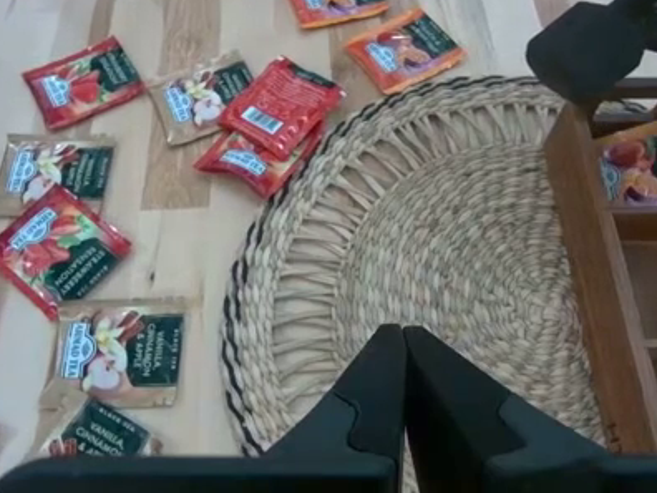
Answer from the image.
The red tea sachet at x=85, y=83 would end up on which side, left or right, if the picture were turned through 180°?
right
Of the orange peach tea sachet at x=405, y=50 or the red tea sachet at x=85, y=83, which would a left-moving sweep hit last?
the red tea sachet
